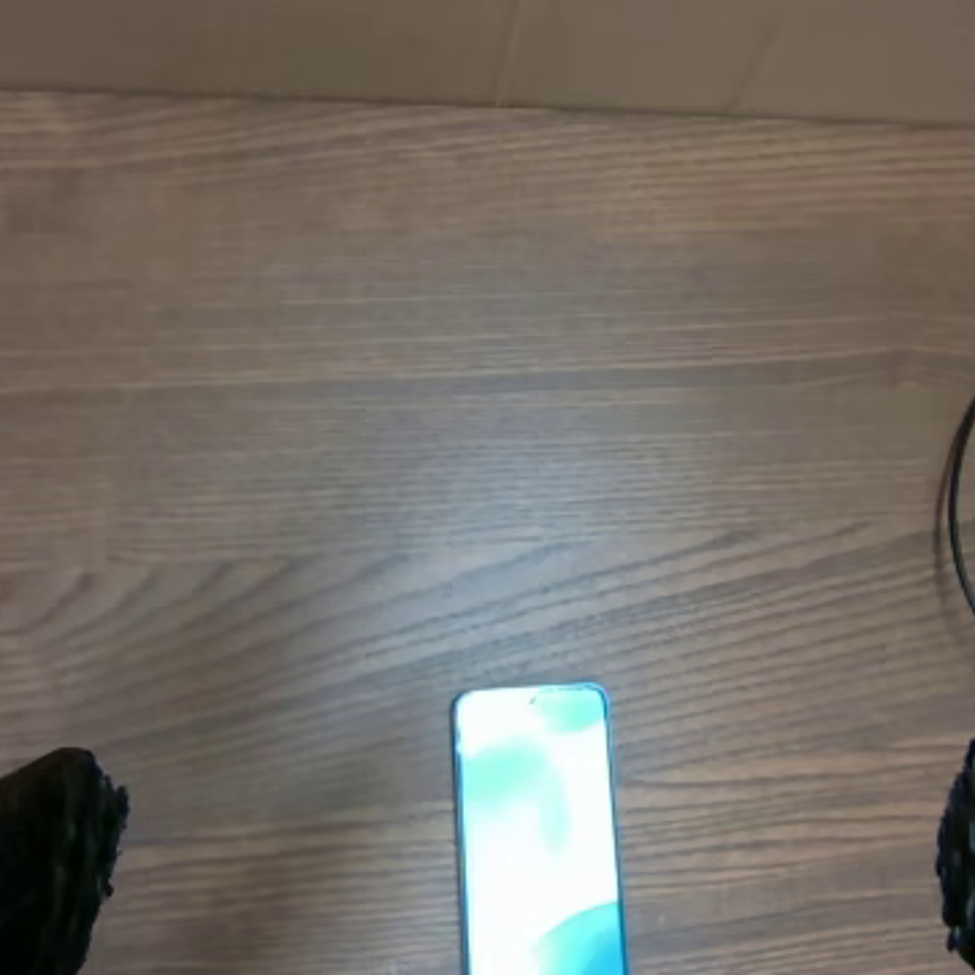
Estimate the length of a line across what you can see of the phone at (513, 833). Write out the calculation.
Actual size ≈ 7.6 cm
Opposite edges: (458, 836), (615, 828)
Apparent size = √((615 - 458)² + (836 - 828)²) = 157 px
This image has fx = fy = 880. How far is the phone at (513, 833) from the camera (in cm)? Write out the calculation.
Depth = focal length · actual size / apparent size = 880 · 7.6 / 157 = 42.6 cm
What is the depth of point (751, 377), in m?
0.505
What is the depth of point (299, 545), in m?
0.434
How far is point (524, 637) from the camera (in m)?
0.445
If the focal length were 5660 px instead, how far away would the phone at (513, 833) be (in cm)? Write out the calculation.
Depth = focal length · actual size / apparent size = 5660 · 7.6 / 157 = 274.0 cm
